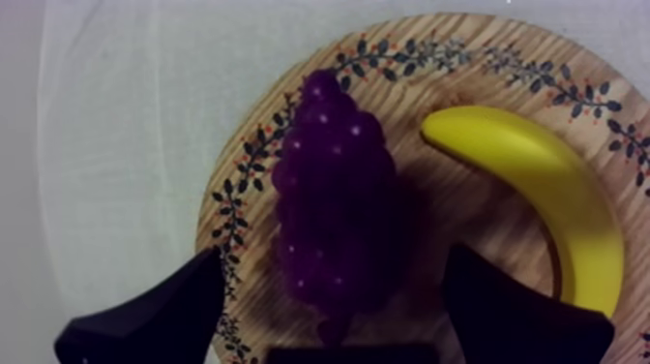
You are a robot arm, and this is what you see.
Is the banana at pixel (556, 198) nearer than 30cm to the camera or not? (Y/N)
Y
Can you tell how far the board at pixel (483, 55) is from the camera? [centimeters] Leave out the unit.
17.0
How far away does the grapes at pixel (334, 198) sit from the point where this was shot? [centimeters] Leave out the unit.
16.4
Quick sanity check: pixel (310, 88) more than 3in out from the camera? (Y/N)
Y
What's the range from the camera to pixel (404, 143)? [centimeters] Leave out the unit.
19.6
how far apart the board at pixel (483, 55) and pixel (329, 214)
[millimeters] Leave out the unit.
111
